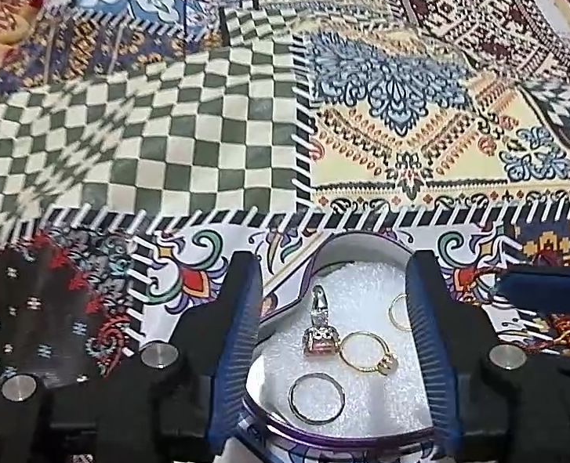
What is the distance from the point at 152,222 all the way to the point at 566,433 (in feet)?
0.728

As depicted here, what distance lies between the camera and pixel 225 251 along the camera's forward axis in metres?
0.240

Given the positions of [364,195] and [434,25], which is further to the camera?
[434,25]

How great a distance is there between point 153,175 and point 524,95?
0.268 meters

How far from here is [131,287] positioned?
23.0cm

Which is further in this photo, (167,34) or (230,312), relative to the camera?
(167,34)

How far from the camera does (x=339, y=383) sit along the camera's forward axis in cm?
18.9

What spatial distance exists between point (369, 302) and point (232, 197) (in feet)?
0.303

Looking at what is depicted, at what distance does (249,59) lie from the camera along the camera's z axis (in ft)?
1.007

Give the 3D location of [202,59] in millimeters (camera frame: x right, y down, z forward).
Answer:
(-57, -113, 303)

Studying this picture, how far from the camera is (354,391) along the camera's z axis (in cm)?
18.7

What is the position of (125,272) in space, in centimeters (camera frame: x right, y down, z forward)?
(-8.0, 2.2, 23.3)

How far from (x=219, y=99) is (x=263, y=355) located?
151mm

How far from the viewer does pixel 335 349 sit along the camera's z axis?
0.199m

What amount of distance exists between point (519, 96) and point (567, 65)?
25.0cm

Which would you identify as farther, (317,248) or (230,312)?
(317,248)

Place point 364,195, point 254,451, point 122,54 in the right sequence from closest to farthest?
point 254,451 → point 364,195 → point 122,54

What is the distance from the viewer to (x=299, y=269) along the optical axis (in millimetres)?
212

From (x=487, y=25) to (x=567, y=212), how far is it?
380 mm

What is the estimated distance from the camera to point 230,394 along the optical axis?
0.086 m

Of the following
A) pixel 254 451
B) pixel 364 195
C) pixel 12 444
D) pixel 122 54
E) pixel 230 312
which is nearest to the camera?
pixel 12 444

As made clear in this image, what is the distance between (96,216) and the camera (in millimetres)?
237

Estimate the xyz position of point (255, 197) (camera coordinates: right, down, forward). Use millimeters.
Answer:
(-16, -18, 256)
